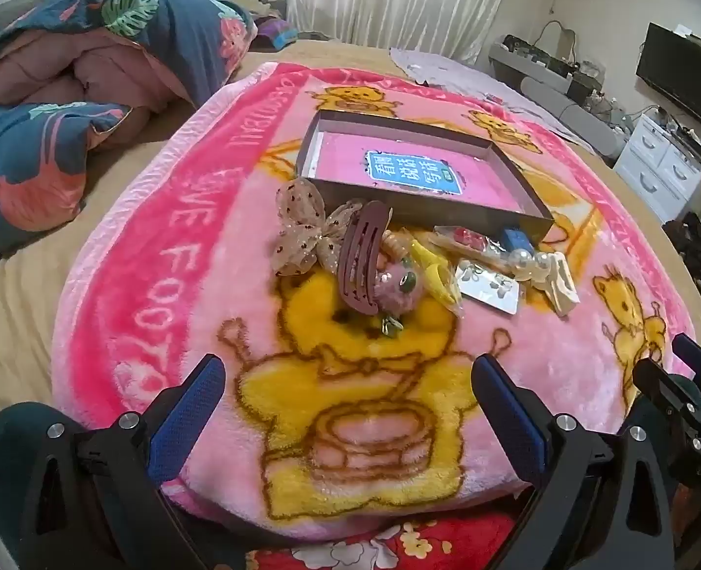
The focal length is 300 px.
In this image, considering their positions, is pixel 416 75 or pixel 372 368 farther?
pixel 416 75

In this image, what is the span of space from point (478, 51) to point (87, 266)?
3.324m

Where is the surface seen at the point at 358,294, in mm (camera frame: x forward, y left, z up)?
(212, -6, -6)

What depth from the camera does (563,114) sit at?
1469 mm

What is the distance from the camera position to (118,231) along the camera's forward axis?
9.44 inches

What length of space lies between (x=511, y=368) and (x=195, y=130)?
1.692 ft

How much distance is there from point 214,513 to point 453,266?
10.79 inches

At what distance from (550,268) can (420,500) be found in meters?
0.234

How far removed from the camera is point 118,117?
300 mm

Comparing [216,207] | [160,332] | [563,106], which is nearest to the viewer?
[160,332]

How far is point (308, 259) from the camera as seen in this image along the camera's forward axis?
0.739 ft

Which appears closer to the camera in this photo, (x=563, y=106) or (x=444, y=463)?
(x=444, y=463)

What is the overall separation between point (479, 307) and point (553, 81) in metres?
2.568

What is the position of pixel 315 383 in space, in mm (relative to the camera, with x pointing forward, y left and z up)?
(187, 23, -63)

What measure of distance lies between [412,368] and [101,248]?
0.985ft

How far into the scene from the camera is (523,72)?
1.771 m

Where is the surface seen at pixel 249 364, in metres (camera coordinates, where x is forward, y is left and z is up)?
(0.187, 0.066, -0.053)

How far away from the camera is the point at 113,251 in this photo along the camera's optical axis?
0.223 metres

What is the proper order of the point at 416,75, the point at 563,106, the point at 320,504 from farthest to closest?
the point at 563,106, the point at 416,75, the point at 320,504

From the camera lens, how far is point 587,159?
705 millimetres

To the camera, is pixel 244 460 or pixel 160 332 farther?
pixel 160 332

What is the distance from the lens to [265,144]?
1.272 feet

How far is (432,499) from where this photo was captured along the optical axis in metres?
0.173
